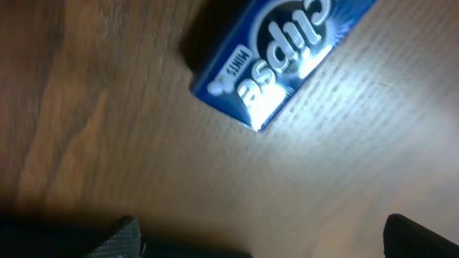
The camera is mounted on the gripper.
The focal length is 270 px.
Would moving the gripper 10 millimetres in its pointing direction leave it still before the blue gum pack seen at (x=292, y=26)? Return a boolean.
True
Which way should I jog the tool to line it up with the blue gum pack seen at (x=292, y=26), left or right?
I'm going with right.
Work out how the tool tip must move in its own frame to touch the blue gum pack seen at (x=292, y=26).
Move the gripper 12 millimetres right, 69 millimetres up and 30 millimetres forward.
